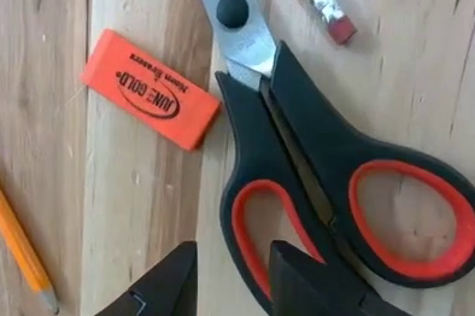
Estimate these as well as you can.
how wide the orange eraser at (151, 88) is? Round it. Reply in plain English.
To grasp the orange eraser at (151, 88), the gripper must open about 2 centimeters.
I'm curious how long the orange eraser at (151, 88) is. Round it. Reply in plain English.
The span of the orange eraser at (151, 88) along its longest direction is 5 centimeters.
